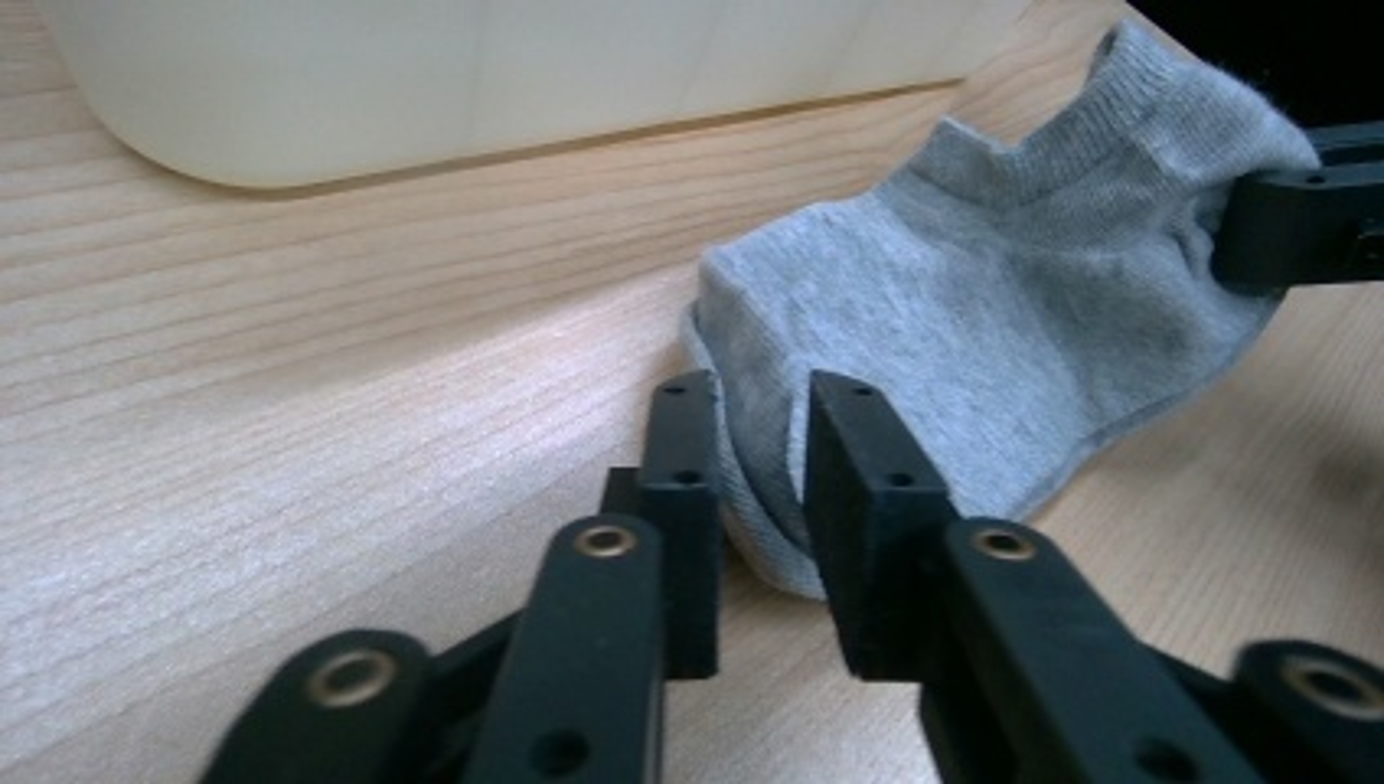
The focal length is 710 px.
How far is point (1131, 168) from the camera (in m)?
0.144
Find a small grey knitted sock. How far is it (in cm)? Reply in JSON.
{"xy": [997, 285], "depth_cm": 16.2}
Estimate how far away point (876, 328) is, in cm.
14.6
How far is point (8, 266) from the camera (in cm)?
10.7
